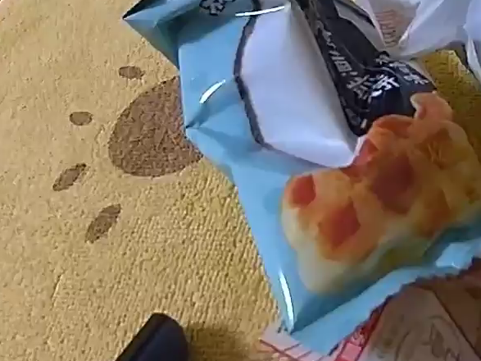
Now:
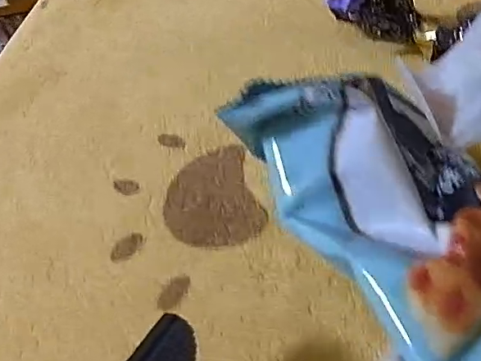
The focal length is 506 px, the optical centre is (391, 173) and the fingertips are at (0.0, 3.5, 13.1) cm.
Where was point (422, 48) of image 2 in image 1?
out of view
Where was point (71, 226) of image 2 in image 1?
[25, 160]
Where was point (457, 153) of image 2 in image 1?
[404, 62]
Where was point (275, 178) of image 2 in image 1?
[186, 85]
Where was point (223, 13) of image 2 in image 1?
out of view
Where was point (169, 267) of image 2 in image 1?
[104, 197]
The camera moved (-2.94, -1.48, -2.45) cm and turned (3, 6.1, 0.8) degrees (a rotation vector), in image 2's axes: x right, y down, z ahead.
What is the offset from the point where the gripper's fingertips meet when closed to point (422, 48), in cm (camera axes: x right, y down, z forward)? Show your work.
In image 1: out of view, so can't triangulate
Depth by eye ≈ 22.3 cm
Right of the camera = (x - centre x) × depth / focal length = (422 - 391) × 22.3 / 506 = 1.4 cm
Down from the camera = (y - centre y) × depth / focal length = (48 - 173) × 22.3 / 506 = -5.5 cm
From the fingertips = (right, down, depth) - fingertips = (1.4, -5.5, 22.3) - (0.0, 3.5, 13.1) = (1.4, -9.0, 9.2) cm
Between the fingers? no
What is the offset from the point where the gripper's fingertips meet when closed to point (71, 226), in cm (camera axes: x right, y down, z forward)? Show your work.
In image 1: (25, 160)
Lens distortion: too large to triangulate
Depth by eye ≈ 15.5 cm
Right of the camera ≈ -11.5 cm
Down from the camera ≈ 1.9 cm
From the fingertips = (right, down, depth) - fingertips = (-11.5, 1.9, 15.5) - (0.0, 3.5, 13.1) = (-11.5, -1.6, 2.4) cm
Between the fingers? no
